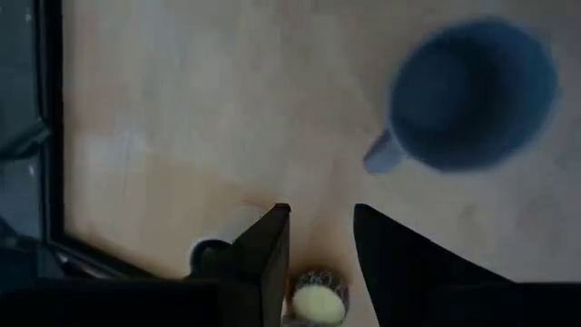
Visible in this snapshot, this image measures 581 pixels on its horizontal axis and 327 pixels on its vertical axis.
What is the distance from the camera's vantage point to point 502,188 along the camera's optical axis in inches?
10.43

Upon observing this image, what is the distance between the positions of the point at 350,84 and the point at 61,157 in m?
0.383

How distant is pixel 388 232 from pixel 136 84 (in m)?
0.339

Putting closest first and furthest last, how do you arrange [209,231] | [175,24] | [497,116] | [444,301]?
[444,301] < [497,116] < [175,24] < [209,231]

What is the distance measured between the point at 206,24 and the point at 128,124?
15.3 cm

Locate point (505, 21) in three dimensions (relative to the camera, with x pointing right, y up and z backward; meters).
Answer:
(0.166, 0.113, -0.227)

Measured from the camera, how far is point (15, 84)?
0.353 m

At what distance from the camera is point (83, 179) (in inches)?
15.30

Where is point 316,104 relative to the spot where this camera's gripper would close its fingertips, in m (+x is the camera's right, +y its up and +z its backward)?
(0.013, 0.079, -0.176)

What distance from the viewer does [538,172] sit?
254 mm

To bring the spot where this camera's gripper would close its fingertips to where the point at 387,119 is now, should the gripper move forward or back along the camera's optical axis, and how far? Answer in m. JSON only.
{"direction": "forward", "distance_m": 0.163}

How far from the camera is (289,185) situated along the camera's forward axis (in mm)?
318

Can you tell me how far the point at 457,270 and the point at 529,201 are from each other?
270 millimetres

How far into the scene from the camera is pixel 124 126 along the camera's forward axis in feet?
1.145

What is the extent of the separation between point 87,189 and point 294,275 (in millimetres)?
299

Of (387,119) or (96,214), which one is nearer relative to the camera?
(387,119)

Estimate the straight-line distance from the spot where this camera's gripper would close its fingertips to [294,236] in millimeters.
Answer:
232

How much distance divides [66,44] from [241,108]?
226 mm

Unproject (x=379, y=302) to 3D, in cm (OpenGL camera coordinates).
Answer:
(2.5, -3.9, -8.3)

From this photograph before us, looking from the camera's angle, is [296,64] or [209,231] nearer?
[296,64]

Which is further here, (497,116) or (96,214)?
(96,214)

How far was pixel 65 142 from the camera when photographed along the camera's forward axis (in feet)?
1.241

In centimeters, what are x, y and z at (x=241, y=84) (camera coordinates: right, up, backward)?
(-5.2, 8.3, -29.9)

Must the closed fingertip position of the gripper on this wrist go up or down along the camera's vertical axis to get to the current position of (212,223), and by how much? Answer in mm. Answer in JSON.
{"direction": "down", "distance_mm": 51}

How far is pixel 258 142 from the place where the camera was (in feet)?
1.024

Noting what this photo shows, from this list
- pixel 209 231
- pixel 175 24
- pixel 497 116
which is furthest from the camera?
pixel 209 231

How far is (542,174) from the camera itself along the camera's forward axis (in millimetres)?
253
